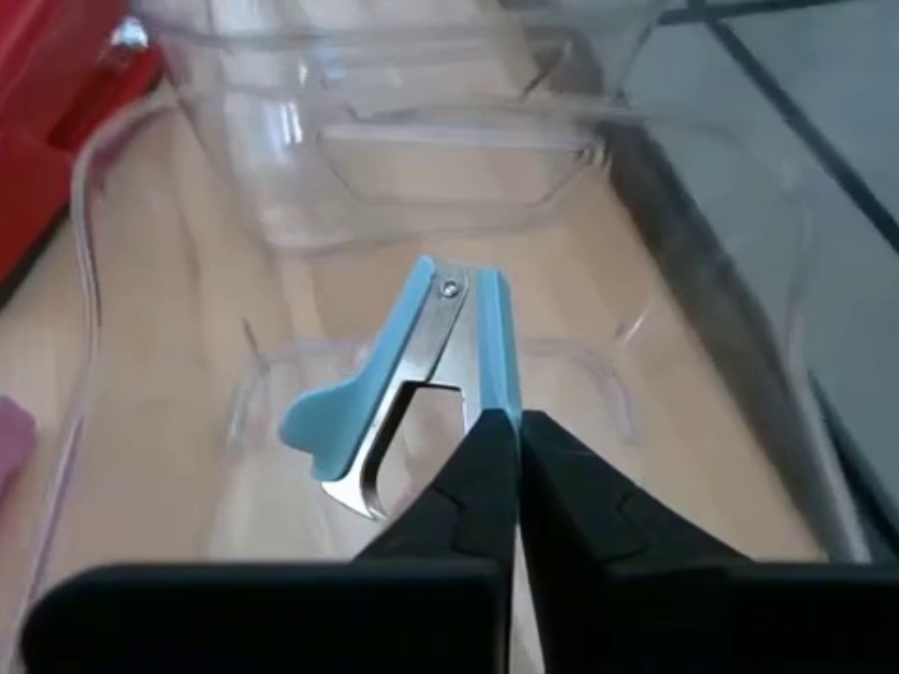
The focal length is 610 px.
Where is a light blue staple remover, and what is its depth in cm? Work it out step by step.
Pixel: (444, 343)
Opposite edges: (333, 497), (508, 297)
Apparent span = √((508 − 333)² + (497 − 297)²) = 266 px
Physical span ≈ 5.7 cm
Distance = focal length × physical span ÷ apparent span = 610 × 5.7 ÷ 266 = 13.1 cm
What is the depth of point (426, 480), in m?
0.207
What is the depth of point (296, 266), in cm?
24.4
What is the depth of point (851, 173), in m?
1.492
